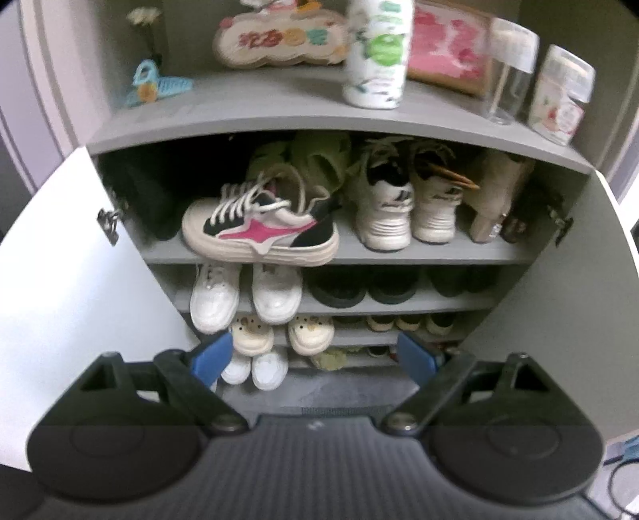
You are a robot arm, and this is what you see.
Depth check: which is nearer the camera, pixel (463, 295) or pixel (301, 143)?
pixel (301, 143)
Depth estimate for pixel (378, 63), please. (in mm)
238 mm
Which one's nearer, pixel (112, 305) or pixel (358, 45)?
pixel (358, 45)
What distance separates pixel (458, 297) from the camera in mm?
610 mm
